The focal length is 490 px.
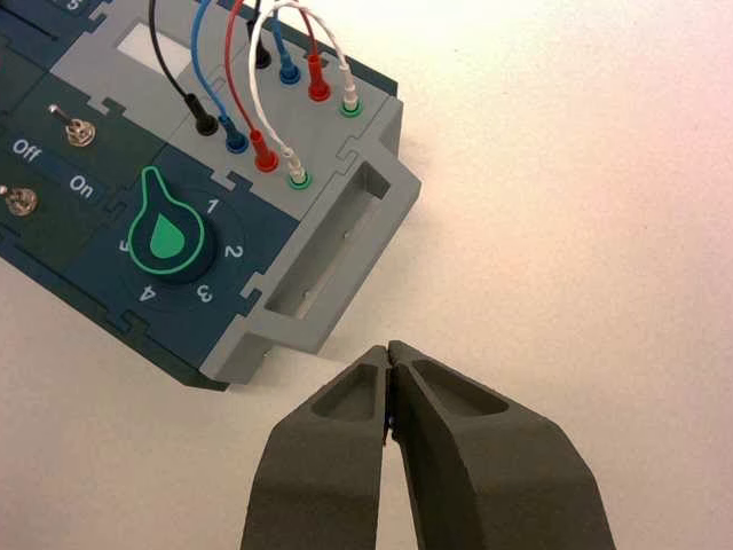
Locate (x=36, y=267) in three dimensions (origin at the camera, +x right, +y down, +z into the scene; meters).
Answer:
(-0.189, -0.004, 0.275)

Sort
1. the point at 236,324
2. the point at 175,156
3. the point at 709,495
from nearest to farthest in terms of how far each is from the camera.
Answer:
1. the point at 236,324
2. the point at 175,156
3. the point at 709,495

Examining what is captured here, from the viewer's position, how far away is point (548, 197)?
37.2cm

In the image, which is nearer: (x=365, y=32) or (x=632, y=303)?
(x=632, y=303)

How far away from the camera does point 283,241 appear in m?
0.276

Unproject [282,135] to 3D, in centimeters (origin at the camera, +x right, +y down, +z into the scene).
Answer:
(-5.1, -8.4, 29.4)

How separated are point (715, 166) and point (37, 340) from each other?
52.5 cm

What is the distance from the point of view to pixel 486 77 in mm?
399

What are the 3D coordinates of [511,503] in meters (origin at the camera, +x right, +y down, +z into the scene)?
(0.021, 0.033, 0.070)

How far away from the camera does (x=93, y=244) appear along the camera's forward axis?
277mm

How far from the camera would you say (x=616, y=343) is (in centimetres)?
34.4

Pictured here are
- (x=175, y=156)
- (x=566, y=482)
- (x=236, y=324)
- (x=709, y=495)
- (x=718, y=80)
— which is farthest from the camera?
(x=718, y=80)

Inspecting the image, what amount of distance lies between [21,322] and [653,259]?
465 mm

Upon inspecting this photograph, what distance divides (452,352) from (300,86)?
0.204m

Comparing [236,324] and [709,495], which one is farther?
[709,495]

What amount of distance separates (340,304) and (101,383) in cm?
19.7

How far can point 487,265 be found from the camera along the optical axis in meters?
0.359

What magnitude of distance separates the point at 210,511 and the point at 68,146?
25.0 cm

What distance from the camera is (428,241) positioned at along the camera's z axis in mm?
364

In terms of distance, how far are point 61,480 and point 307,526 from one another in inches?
13.32

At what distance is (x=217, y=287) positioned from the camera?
0.884ft

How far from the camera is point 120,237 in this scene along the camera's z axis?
0.912ft

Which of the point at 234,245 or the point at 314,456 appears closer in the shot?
the point at 314,456
